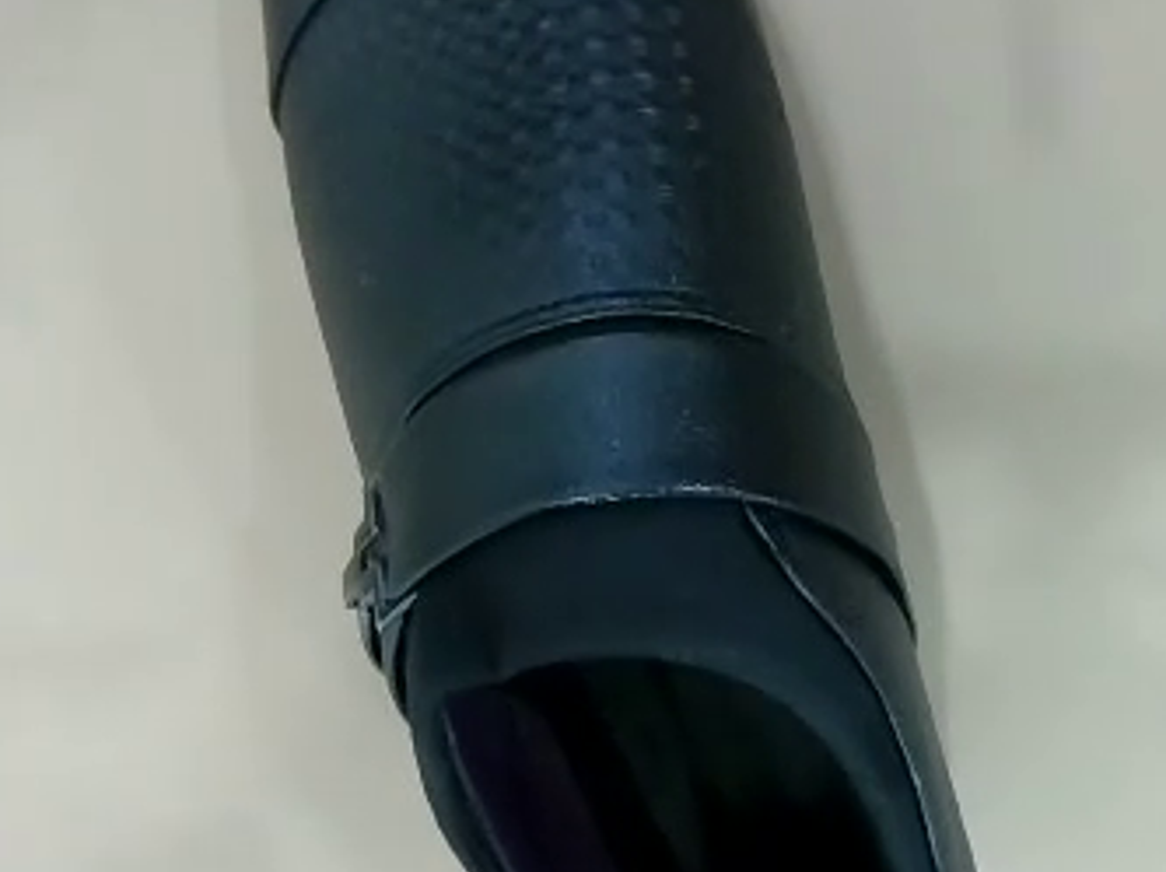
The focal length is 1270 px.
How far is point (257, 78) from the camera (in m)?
0.221
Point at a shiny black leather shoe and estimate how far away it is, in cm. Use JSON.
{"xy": [628, 583], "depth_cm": 14.0}
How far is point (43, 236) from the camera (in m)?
0.235
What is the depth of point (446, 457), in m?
0.153
